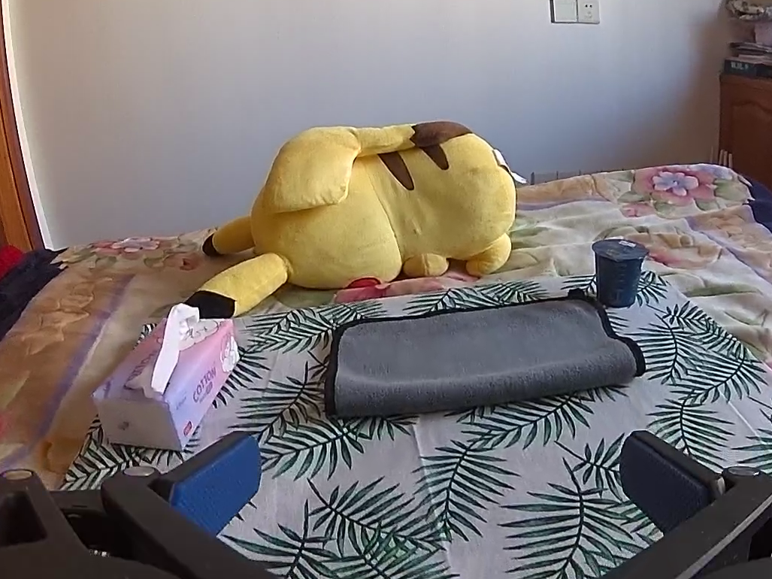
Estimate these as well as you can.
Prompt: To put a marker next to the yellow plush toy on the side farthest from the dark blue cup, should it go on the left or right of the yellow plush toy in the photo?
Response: left

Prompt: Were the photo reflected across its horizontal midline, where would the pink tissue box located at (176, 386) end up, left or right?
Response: left

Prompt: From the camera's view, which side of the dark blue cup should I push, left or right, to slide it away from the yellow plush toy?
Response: left

